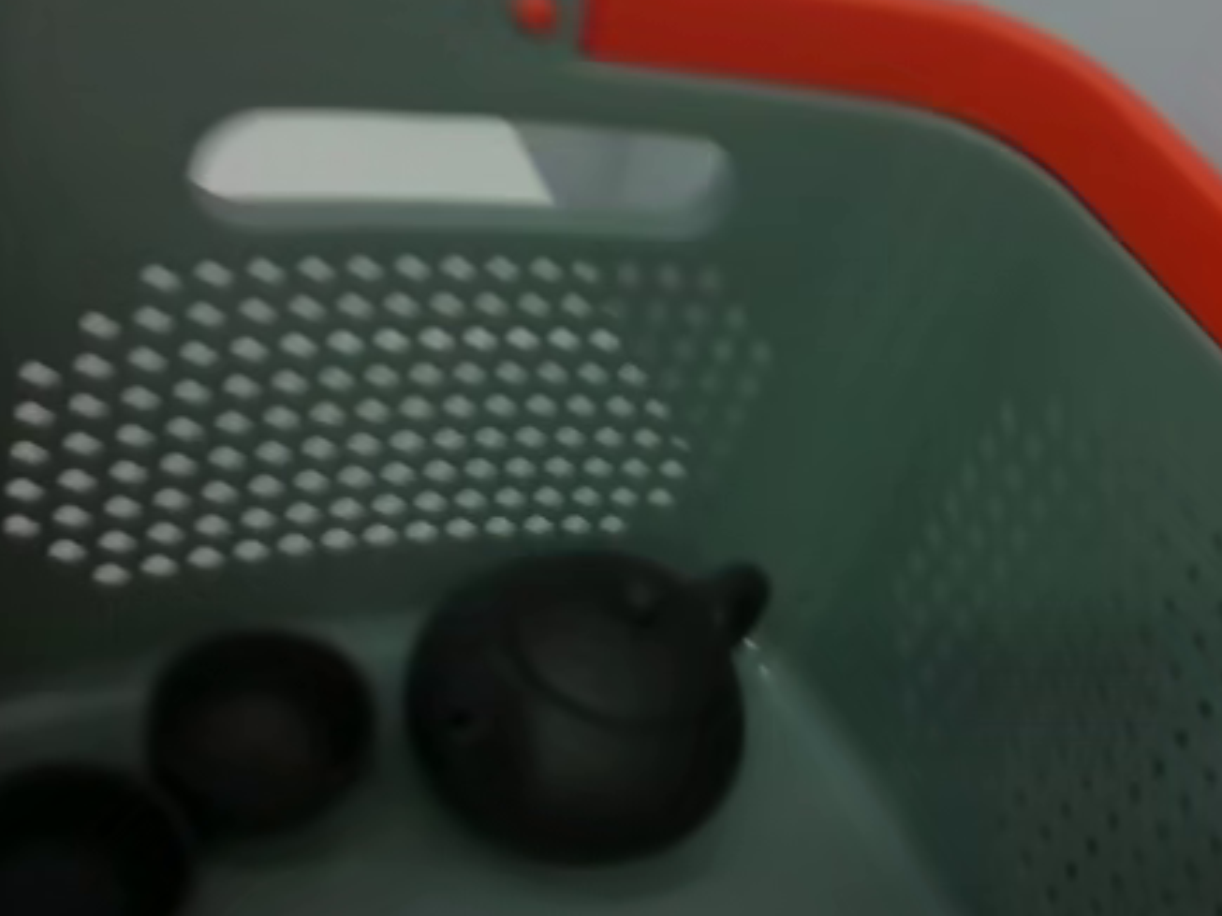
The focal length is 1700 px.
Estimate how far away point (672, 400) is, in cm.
40.5
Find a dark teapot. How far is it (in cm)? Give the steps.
Position in the image: (577, 692)
Edge pixels: (410, 691), (742, 722)
Span in the image = sqrt((742 - 410)^2 + (722 - 691)^2) = 333 px
Physical span: about 7.6 cm
Distance = focal length * physical span / span in the image = 1700 * 7.6 / 333 = 38.8 cm
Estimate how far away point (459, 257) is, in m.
0.353
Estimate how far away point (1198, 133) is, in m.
0.398
